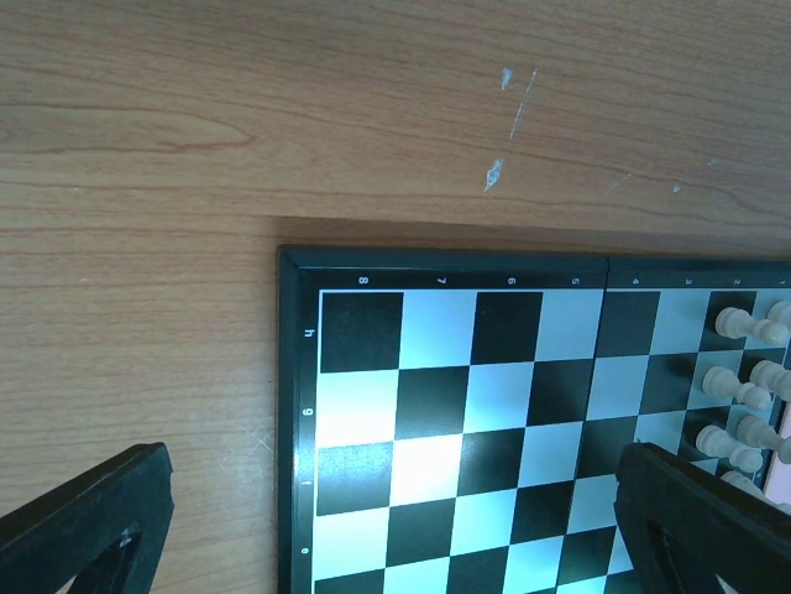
**Question:** lateral delta fingertips to the board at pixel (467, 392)
In centimeters, please.
**Answer:** 3.2 centimetres to the right.

**Question:** The cream-white pawn at pixel (721, 383) right of the gripper? (Y/N)
**Answer:** Y.

**Question:** Would the board remain out ahead of the end effector after it moves 6 centimetres forward? (Y/N)
**Answer:** Y.

